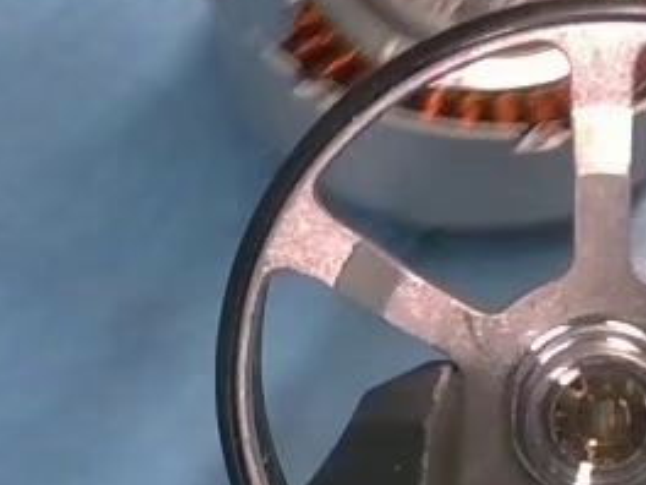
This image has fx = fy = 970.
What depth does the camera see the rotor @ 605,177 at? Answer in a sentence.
The rotor @ 605,177 sits 94 mm from the camera.
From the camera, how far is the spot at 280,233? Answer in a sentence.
From the viewpoint of this photo, the spot at 280,233 is 100 mm away.
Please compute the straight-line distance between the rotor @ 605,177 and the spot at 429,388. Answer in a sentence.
The distance of the rotor @ 605,177 from the spot at 429,388 is about 28 mm.
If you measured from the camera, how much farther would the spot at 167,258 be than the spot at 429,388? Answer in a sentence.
Behind the spot at 429,388, at a greater camera distance, sits the spot at 167,258, by 87 mm.
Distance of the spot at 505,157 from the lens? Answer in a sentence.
The distance between the lens and the spot at 505,157 is 152 mm.
